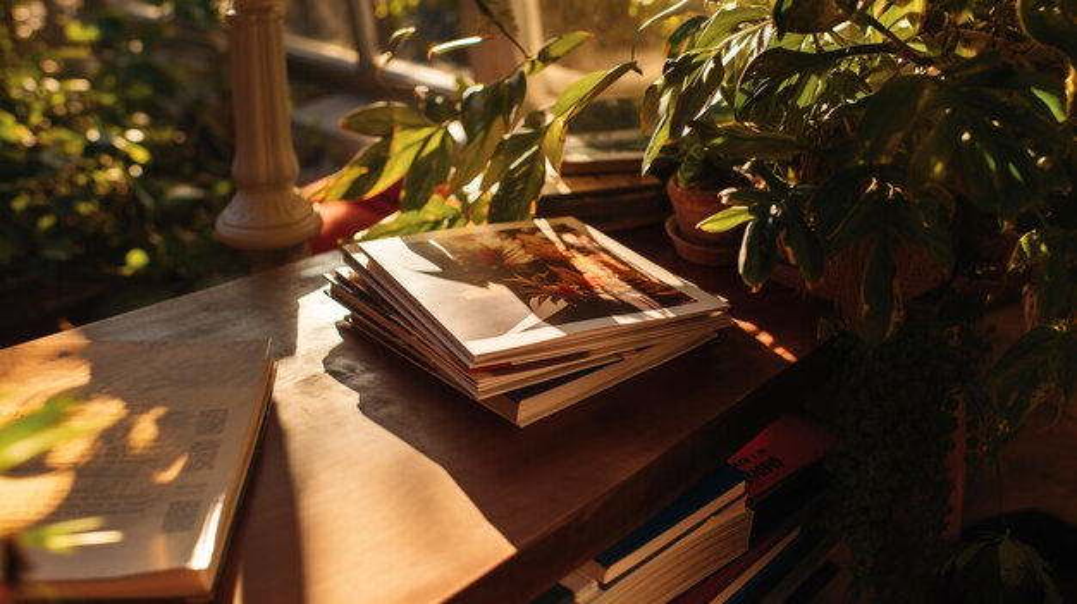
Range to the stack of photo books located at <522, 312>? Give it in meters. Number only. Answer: 1.108
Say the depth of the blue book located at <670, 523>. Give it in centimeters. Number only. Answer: 111.8
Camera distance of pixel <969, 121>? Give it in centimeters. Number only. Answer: 97.5
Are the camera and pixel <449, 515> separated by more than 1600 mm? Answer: no
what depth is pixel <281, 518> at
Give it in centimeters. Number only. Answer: 98.4
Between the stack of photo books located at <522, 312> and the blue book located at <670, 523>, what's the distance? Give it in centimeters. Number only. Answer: 18.0
